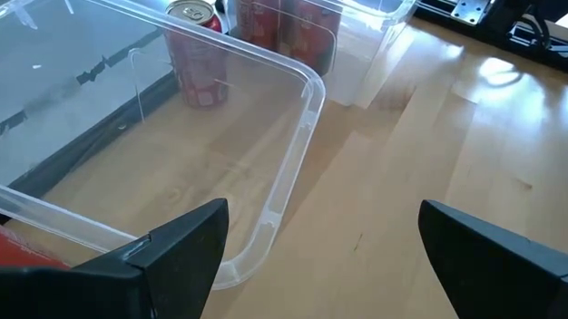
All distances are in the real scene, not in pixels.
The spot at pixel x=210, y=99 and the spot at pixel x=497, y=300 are 0.381 meters apart.
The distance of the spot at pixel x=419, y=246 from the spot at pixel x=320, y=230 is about 0.109 meters.
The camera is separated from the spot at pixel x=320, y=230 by 0.319 meters.
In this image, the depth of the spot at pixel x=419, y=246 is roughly 0.315 meters.
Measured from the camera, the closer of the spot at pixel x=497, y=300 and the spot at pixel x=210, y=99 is the spot at pixel x=497, y=300.
